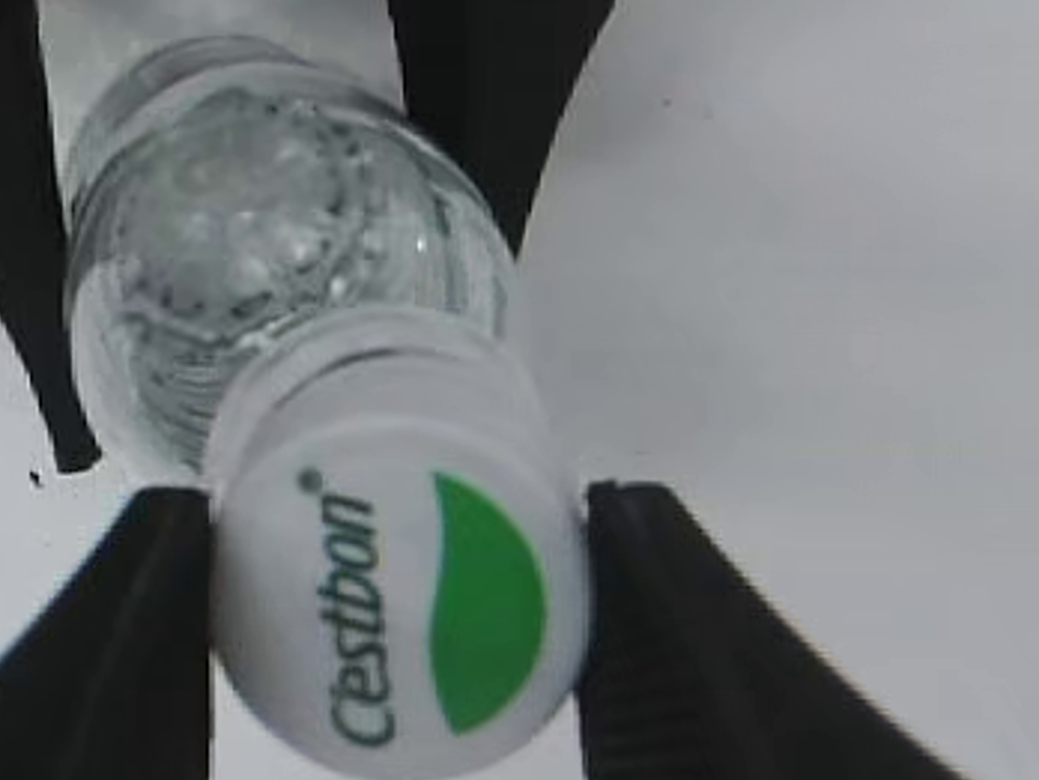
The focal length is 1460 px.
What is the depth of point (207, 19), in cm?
27.4
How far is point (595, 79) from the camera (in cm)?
28.8
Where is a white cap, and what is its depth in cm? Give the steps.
Pixel: (401, 587)
Edges: (216, 552), (583, 537)
Apparent size = √((583 − 216)² + (552 − 537)²) = 367 px
Actual size ≈ 2.8 cm
Distance = focal length × actual size / apparent size = 1460 × 2.8 / 367 = 11.1 cm
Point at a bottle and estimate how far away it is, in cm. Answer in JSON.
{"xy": [288, 279], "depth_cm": 17.1}
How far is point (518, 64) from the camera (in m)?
0.198
